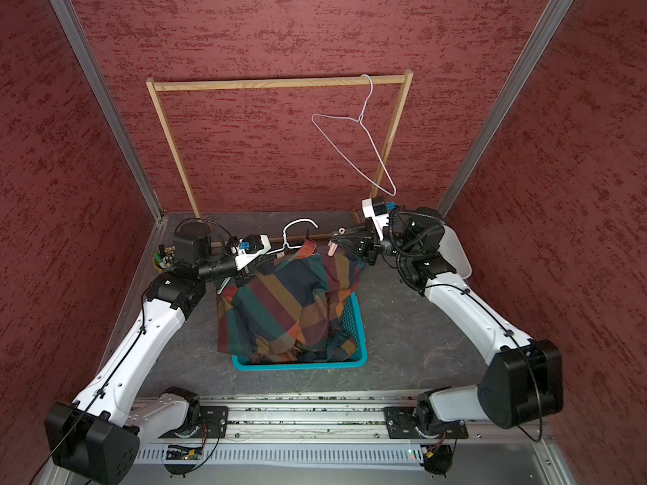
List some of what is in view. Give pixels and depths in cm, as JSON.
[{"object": "aluminium base rail", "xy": [318, 437], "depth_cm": 73.8}]
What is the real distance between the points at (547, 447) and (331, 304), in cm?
63.9
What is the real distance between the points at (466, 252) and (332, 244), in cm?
65.9
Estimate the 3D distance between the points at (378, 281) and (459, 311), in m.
0.514
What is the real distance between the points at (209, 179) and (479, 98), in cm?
93.9
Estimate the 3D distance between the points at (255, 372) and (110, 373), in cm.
48.2
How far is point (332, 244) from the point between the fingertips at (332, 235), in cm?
2.1
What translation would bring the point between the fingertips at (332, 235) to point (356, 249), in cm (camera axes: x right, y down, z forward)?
5.3, 3.2, -1.1
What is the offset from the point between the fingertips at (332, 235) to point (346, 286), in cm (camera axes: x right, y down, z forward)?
4.2, 12.7, 4.6
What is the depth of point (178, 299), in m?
0.507
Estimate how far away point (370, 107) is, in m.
0.909
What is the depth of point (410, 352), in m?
0.879
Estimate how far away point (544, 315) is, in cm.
76.7
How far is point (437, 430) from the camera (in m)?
0.690
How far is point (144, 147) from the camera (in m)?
1.032
